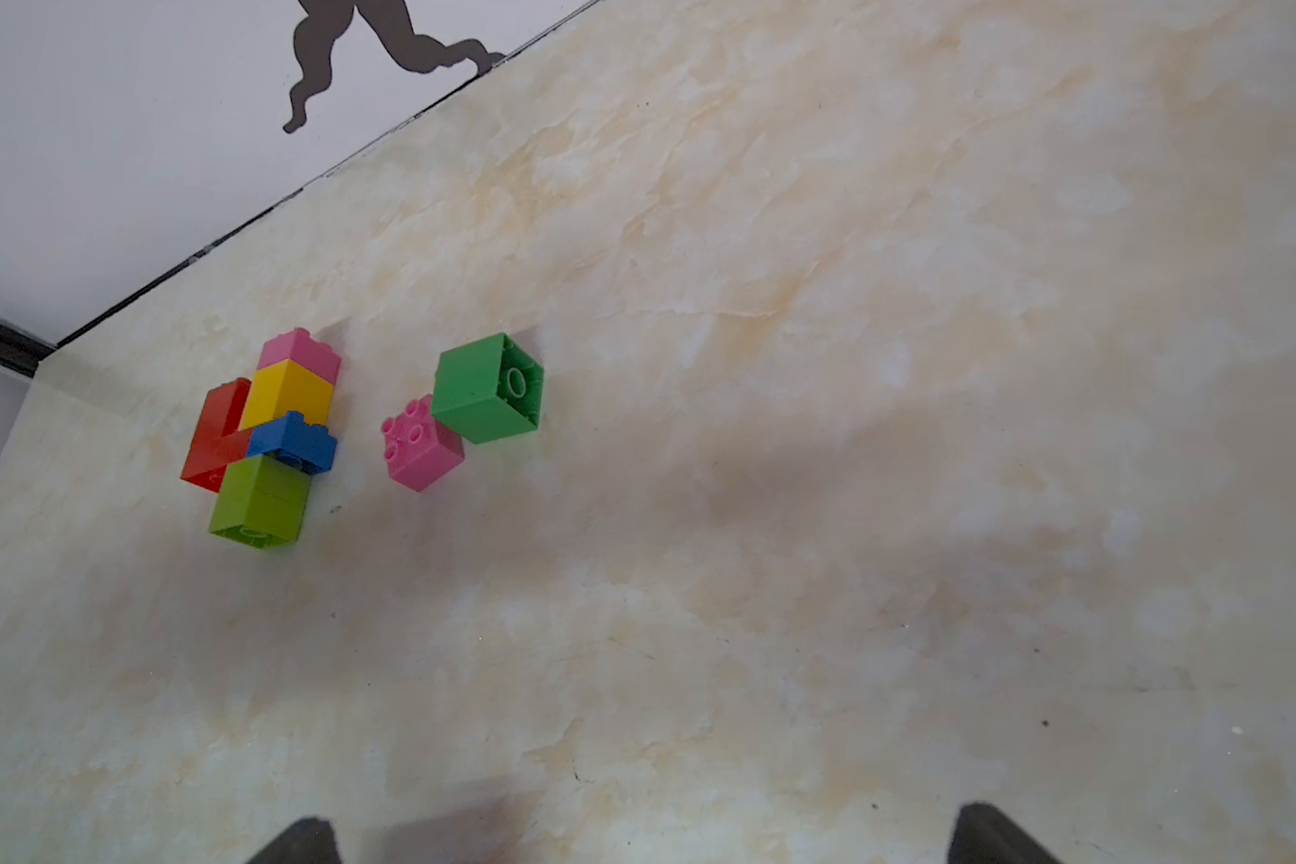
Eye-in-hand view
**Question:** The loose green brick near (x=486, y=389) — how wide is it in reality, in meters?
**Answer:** About 0.054 meters

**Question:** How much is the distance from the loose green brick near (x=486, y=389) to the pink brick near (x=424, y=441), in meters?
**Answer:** About 0.046 meters

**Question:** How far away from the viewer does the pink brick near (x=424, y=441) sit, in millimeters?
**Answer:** About 303 millimeters

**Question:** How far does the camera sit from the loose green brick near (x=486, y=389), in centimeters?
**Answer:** About 28.0 centimeters

